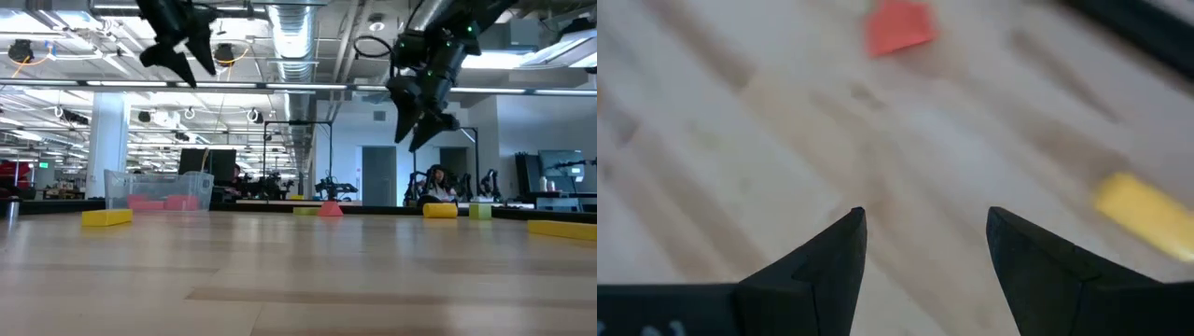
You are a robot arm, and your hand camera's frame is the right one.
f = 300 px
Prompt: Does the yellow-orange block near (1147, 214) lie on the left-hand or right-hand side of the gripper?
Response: right

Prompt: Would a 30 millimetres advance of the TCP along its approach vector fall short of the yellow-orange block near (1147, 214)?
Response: Yes.

